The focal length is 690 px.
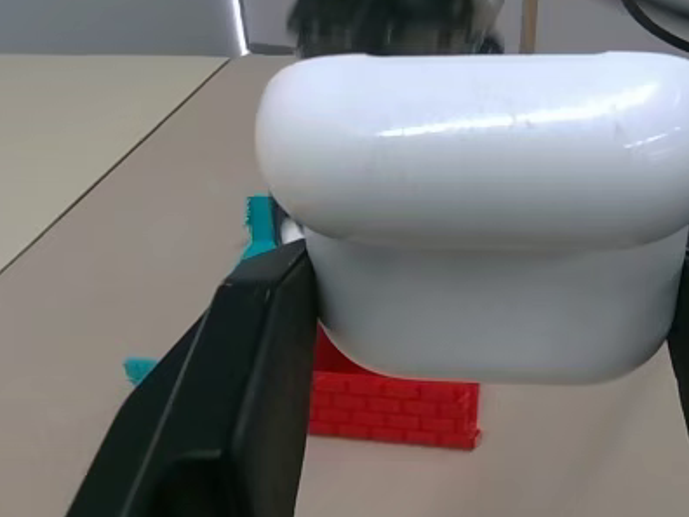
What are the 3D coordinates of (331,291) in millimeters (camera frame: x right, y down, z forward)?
(-2, 4, 94)

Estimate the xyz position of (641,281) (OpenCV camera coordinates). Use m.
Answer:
(0.036, 0.003, 0.081)

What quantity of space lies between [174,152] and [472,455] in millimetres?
340

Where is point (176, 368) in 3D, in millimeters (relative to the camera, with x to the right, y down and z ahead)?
(-17, 11, 71)

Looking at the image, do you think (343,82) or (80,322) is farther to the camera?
(80,322)

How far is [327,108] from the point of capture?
0.077 m

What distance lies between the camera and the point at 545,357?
0.089 m

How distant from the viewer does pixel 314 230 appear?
84 mm

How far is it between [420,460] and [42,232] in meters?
0.279

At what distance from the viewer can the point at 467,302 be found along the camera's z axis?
0.286ft

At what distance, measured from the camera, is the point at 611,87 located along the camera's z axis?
70 millimetres

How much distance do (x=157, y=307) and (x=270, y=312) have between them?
0.284m

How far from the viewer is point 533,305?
8.5cm

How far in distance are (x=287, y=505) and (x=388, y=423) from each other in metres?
0.189

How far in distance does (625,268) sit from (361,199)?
3.3 centimetres

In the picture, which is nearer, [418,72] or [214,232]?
[418,72]

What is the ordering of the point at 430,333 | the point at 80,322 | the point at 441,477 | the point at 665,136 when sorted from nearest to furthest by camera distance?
the point at 665,136 → the point at 430,333 → the point at 441,477 → the point at 80,322

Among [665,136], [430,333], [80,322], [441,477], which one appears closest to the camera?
[665,136]

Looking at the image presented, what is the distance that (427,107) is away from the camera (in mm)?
74

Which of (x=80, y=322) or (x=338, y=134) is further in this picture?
(x=80, y=322)

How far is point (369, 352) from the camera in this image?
0.313ft

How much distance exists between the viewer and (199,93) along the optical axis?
1.995 ft

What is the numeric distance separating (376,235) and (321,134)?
0.043ft
